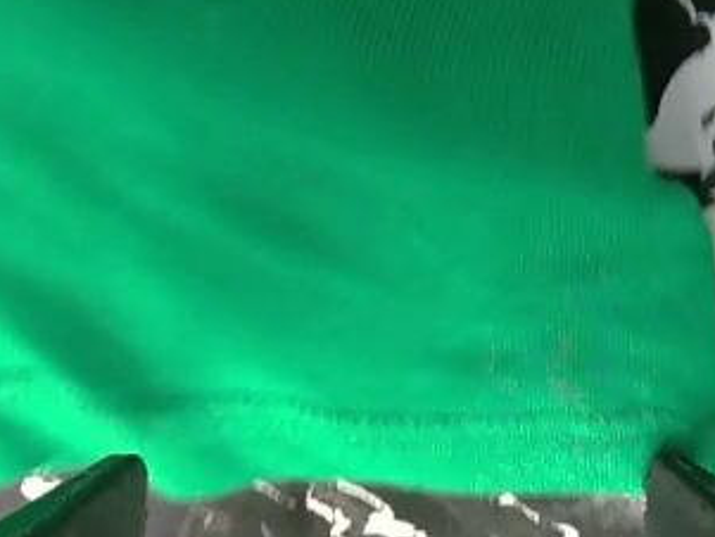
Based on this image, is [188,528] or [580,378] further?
[188,528]

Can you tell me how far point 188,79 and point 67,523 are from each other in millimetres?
56

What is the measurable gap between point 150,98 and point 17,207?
0.115 ft

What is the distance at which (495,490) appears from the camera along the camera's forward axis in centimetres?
15.8

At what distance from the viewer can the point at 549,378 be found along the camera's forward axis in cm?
13.6

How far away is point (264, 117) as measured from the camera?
4.45 inches

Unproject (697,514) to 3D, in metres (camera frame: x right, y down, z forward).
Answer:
(0.046, 0.033, 0.122)

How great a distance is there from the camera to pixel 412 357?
0.14 m

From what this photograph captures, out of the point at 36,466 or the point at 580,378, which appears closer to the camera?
the point at 580,378

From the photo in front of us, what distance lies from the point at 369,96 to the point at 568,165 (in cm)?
2.5

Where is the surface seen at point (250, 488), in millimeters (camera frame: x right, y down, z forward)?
(-22, 45, 187)

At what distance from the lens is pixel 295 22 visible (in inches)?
4.09

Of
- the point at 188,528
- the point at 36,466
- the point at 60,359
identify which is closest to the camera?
the point at 60,359

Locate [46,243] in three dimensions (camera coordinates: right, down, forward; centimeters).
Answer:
(-4.6, -0.3, 14.1)

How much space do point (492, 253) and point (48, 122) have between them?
5.9cm

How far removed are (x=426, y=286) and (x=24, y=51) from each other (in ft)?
0.19

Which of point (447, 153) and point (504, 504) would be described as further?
point (504, 504)

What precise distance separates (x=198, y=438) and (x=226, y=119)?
7.0cm

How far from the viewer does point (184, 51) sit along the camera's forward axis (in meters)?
0.11

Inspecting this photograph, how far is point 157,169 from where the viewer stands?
0.404 feet

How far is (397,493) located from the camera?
17.5 cm

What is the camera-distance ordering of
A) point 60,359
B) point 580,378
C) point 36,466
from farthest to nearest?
point 36,466 > point 60,359 > point 580,378

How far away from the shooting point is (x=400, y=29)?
0.10m
